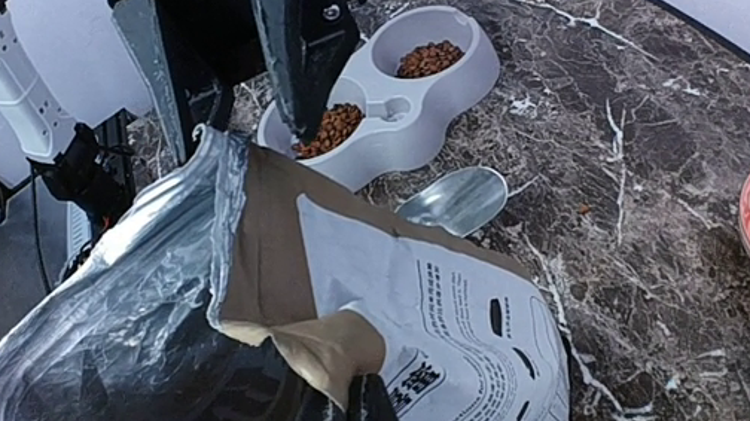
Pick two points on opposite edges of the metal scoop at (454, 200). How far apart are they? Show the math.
Physical span ~ 5.7 cm
Endpoints: (439, 178), (474, 230)
Apparent span = sqrt((474 - 439)**2 + (230 - 178)**2) = 63 px
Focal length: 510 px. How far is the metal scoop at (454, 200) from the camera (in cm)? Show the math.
Distance from the camera = focal length * physical span / apparent span = 510 * 5.7 / 63 = 46.1 cm
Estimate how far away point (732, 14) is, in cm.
46.9
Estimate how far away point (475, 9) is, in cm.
66.5
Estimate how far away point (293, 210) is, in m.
0.150
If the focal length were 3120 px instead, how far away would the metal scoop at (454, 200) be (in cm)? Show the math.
Distance from the camera = focal length * physical span / apparent span = 3120 * 5.7 / 63 = 282.3 cm
